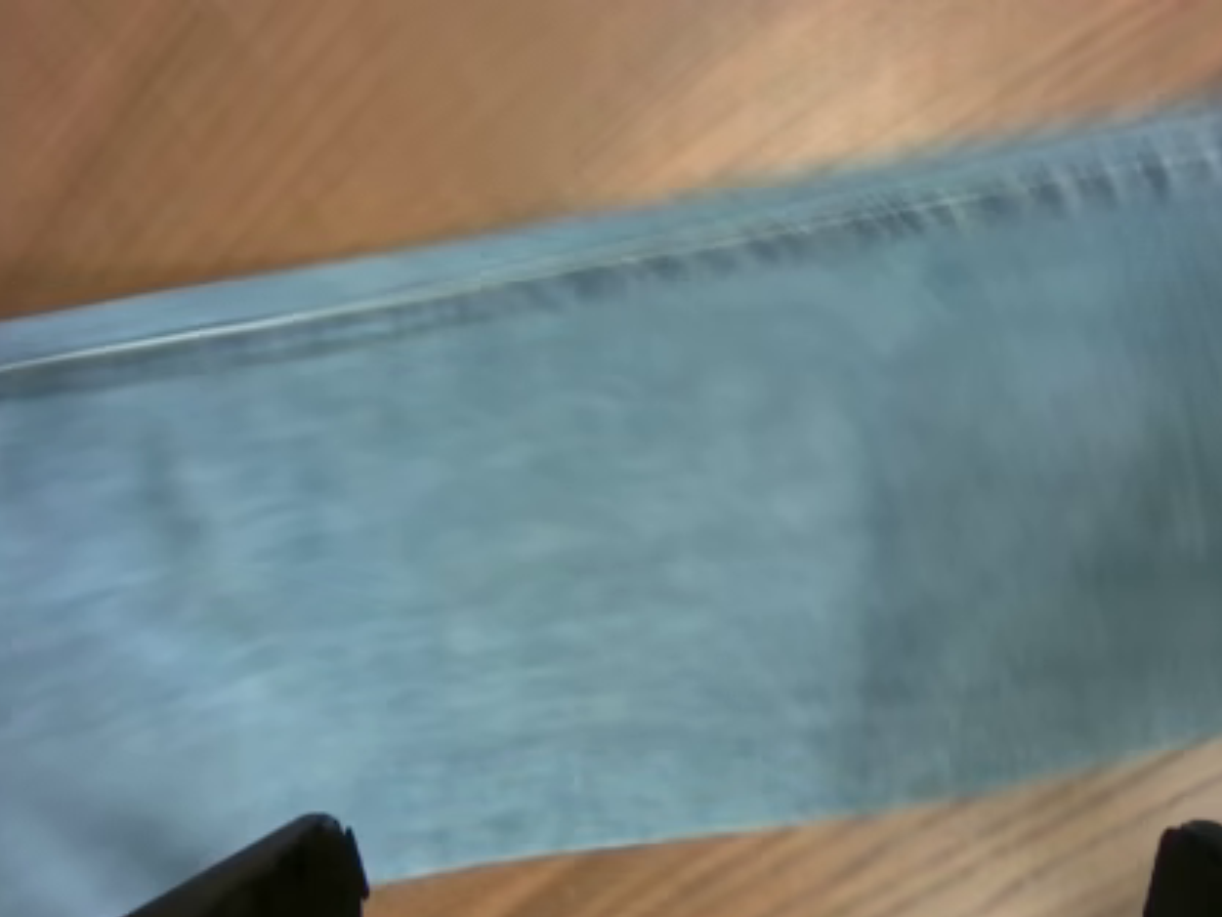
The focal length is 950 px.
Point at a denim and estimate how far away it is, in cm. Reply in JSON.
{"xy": [851, 493], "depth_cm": 26.0}
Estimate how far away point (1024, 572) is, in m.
0.253
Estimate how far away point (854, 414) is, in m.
0.255
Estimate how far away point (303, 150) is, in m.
0.279
